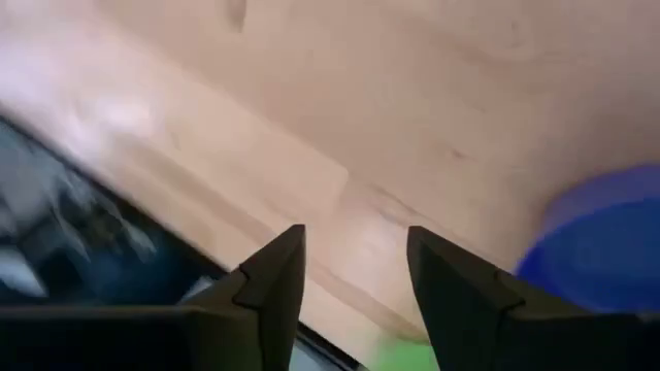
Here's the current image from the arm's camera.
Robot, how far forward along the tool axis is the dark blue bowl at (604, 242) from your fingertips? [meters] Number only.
0.054

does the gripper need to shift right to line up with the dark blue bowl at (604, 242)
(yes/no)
yes

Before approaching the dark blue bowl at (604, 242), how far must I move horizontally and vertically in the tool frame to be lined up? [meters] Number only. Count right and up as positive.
0.131, -0.032

